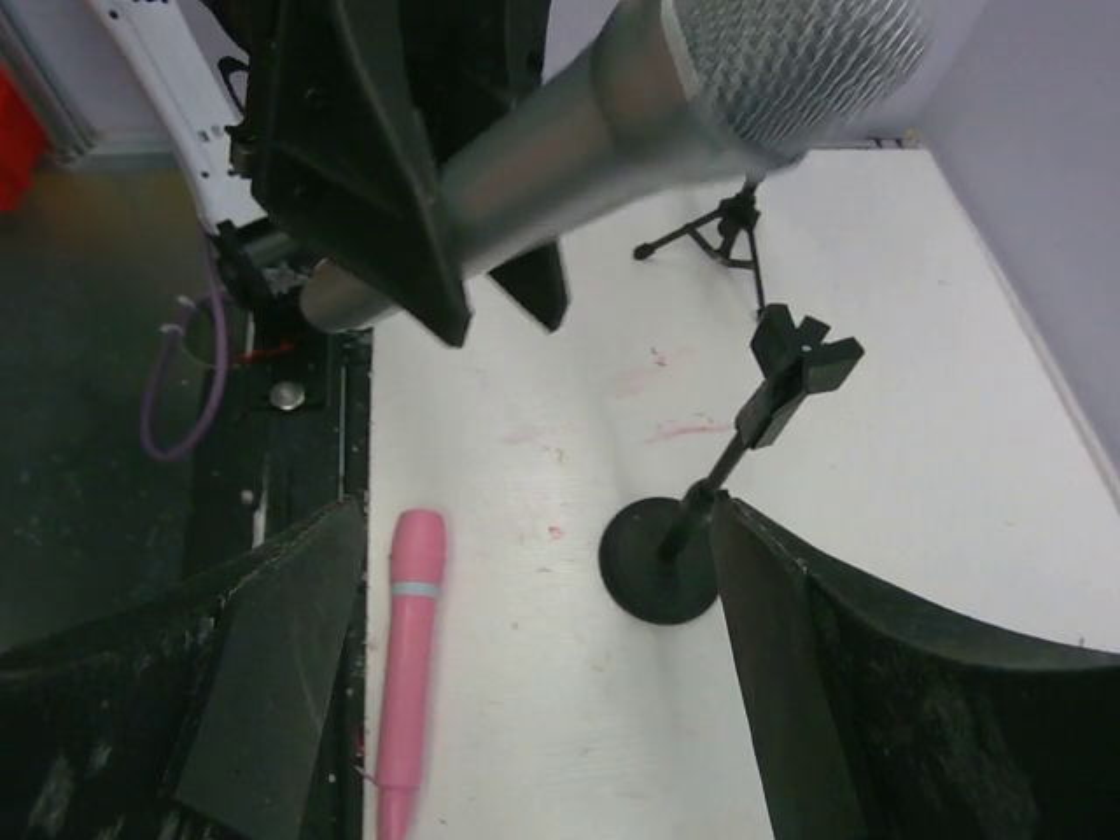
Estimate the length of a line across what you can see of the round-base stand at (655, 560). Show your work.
Real size ≈ 10.8 cm
Edges: (643, 499), (669, 624)
Size in the image = √((669 − 643)² + (624 − 499)²) = 128 px
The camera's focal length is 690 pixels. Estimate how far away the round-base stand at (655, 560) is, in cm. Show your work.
Depth = focal length × real size / size in the image = 690 × 10.8 / 128 = 58.2 cm
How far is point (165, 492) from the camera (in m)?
0.580
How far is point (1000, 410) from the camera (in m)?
0.699
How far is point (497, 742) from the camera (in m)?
0.511
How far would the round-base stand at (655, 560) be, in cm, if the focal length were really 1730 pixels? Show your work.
Depth = focal length × real size / size in the image = 1730 × 10.8 / 128 = 146.0 cm
